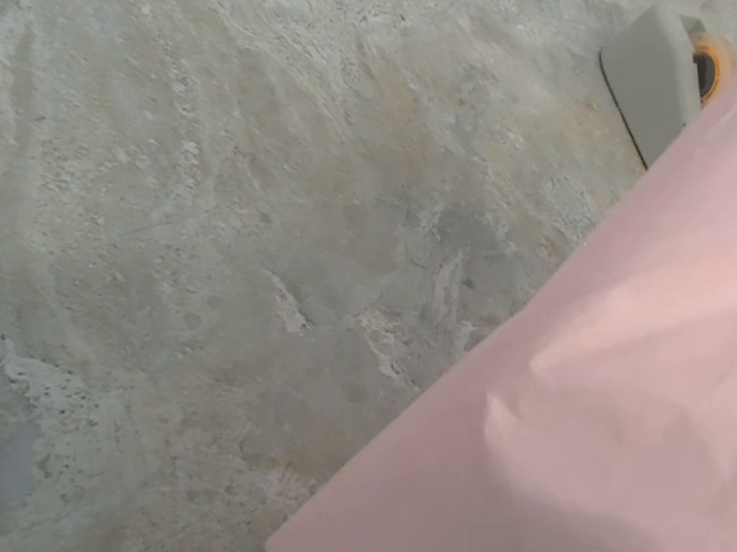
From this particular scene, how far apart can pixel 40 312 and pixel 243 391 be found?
0.063 m

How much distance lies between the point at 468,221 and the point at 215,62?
0.401ft

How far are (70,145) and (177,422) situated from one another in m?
0.095

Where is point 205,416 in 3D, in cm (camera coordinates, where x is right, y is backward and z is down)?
(-4.8, -23.3, 4.0)

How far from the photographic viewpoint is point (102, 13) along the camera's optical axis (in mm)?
278

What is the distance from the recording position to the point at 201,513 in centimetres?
22.1

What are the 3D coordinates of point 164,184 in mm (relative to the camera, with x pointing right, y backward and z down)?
(-69, -260, -31)

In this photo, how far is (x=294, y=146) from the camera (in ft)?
0.946

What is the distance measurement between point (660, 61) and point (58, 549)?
34.6cm

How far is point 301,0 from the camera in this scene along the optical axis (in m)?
0.322

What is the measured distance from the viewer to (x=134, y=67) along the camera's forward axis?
0.274 metres

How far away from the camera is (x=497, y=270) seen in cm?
30.5

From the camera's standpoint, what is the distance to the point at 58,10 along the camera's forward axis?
27.1 centimetres

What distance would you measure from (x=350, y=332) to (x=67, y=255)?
3.73 inches

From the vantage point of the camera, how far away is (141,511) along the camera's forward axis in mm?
216

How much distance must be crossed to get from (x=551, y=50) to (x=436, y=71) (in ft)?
0.303

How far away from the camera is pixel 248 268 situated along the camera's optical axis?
0.259 meters

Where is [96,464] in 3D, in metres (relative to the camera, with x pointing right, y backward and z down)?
(-0.074, -0.217, 0.049)
